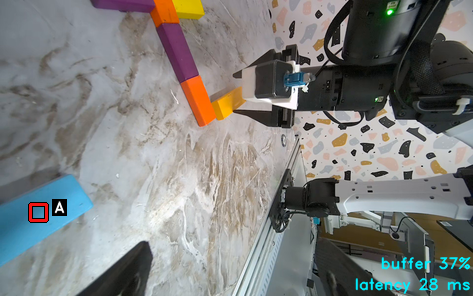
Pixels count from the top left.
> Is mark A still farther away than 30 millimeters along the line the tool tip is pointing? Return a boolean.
False
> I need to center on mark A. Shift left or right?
Left.
